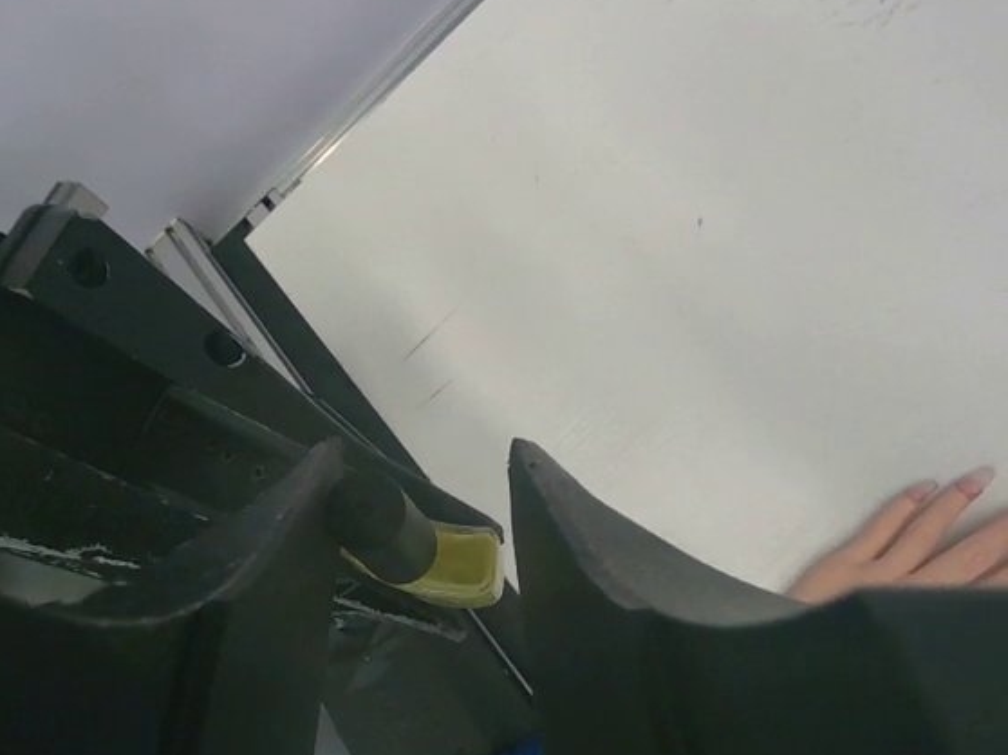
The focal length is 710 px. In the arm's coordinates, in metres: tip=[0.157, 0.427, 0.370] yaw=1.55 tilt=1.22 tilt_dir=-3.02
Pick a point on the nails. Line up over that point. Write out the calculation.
Nails: at (976, 477)
Where the gripper would land: (625, 548)
Gap right in the image ~ 0.200 m
Gap up in the image ~ 0.033 m
Image right, in the arm's axes = (cos(yaw), sin(yaw)) = (cos(1.55), sin(1.55)) = (0.021, 1.000)
Image up, in the arm's axes = (-sin(yaw), cos(yaw)) = (-1.000, 0.021)
Move = gap right * image right + gap up * image up = 0.200 * (0.021, 1.000) + 0.033 * (-1.000, 0.021) = (-0.029, 0.201) m
Goal = tip + move = (0.157, 0.427) + (-0.029, 0.201) = (0.128, 0.628) m
Distance to move = sqrt((-0.029)**2 + 0.201**2) = 0.203 m
Already lined up (within 0.02 m)? 0.203 >= 0.02, so no
